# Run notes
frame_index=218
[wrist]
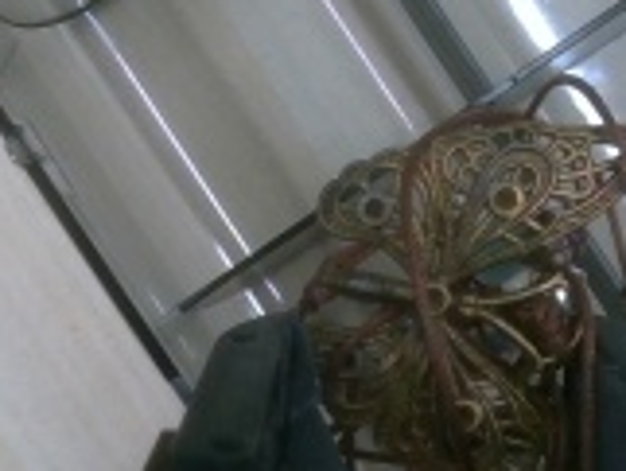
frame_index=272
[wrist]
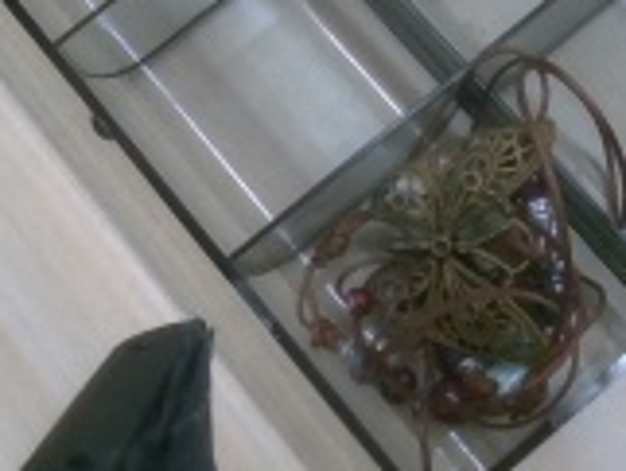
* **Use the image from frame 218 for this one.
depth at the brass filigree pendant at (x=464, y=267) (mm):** 97
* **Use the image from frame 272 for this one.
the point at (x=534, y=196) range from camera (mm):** 162
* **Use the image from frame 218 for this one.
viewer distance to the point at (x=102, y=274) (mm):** 163
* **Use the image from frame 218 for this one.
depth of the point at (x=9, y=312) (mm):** 165
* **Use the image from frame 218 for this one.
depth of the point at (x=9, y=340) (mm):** 165
